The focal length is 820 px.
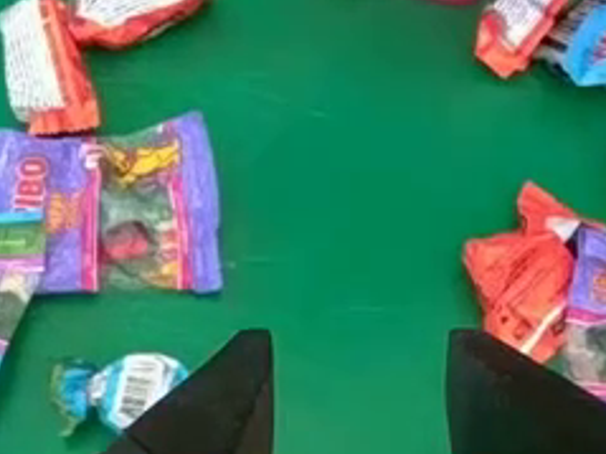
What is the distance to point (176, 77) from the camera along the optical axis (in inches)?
14.33

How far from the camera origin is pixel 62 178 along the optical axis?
0.321 m

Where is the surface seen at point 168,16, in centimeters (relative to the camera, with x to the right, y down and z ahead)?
(-6.1, -9.5, 36.6)

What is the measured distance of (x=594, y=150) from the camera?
1.224ft

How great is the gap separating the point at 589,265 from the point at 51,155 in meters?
0.214

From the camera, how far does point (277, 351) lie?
0.303 m

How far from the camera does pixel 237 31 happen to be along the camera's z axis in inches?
15.09

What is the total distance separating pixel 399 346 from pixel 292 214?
2.70 inches

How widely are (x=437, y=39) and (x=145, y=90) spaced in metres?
0.142

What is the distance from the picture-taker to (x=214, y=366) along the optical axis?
0.091m

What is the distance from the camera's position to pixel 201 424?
0.245 feet

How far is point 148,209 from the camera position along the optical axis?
320mm

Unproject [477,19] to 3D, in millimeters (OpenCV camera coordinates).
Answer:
(85, -102, 408)

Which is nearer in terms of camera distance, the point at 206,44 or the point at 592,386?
the point at 592,386

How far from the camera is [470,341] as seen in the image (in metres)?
0.101

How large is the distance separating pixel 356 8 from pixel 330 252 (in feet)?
0.453

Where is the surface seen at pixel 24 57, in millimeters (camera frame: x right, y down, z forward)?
(-116, -71, 334)

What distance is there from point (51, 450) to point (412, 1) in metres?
0.269

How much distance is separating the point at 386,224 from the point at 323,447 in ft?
0.318
